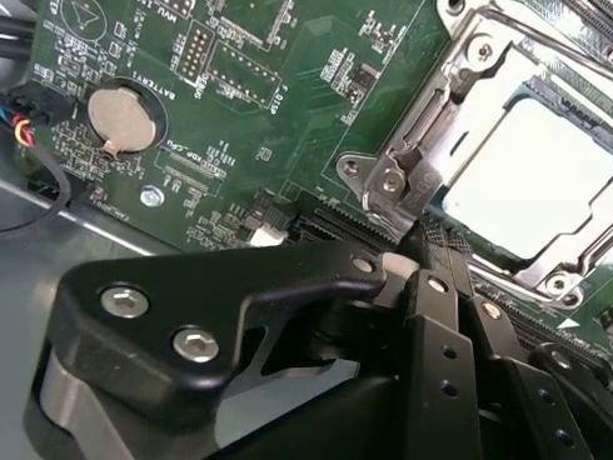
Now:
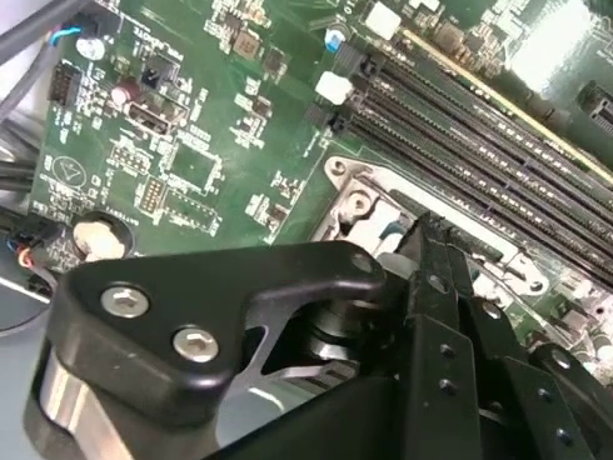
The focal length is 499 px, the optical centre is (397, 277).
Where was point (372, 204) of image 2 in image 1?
[501, 54]
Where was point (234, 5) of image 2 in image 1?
out of view
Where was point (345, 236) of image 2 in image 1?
[457, 106]
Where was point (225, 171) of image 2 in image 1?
[298, 12]
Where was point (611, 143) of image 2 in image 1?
out of view
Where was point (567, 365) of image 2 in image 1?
on the gripper
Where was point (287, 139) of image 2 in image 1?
out of view
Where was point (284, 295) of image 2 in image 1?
on the gripper
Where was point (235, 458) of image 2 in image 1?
on the gripper
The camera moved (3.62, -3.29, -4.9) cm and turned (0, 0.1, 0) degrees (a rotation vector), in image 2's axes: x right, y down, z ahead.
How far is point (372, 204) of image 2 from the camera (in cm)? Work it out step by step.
In image 1: (501, 54)
Lens distortion: small
With the camera's turn undone = (501, 54) rotated by (0, -0.1, 0) degrees = (500, 54)
Disparity in y = 54 - 204 = -150 px
Pixels from centre = 54 - 277 = -223 px
Depth = (focal length * move down - pixels from centre * move ahead) / disparity = (499 * (-3.29) - (-223) * (-4.9)) / (-150) = (-1641.71 - 1092.7) / (-150) = -2734.41 / (-150) = 18.2 cm
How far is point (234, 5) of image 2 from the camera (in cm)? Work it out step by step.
In image 1: out of view, so can't triangulate
Depth by eye ≈ 15.1 cm
